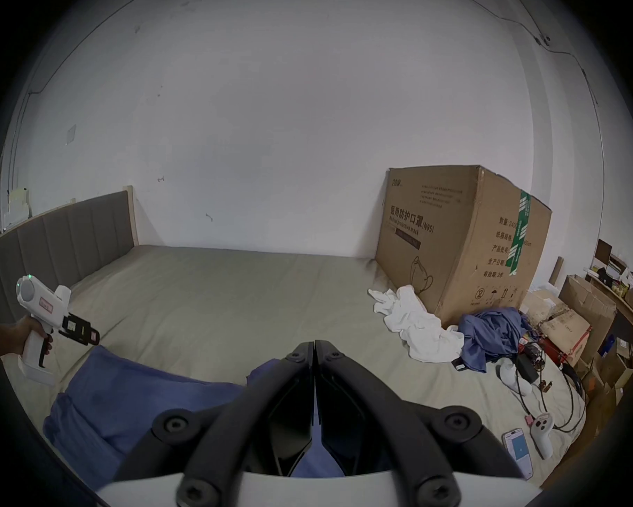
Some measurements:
### Quick one: depth of the surface at (172, 234) in cm? Digits only.
97.2

### Can you tell how far the surface at (193, 359) is from the camera in cm? Digits only.
34.6

### In terms of distance from the camera, by what margin does the surface at (188, 159) exceed the surface at (473, 240) in cm? Digits only.
42.9

### farther from camera: the surface at (297, 295) or the surface at (391, 214)?
surface at (391, 214)

